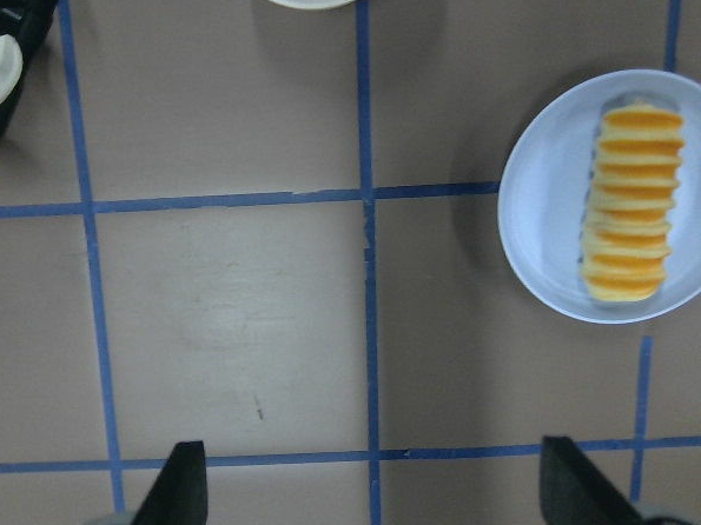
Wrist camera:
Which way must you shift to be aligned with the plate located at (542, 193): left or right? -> right
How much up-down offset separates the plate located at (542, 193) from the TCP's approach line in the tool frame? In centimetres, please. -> 7.6 centimetres up
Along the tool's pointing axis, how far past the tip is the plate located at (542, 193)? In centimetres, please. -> 32.4 centimetres
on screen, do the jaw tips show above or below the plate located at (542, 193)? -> below
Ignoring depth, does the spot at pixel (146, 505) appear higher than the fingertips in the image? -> no
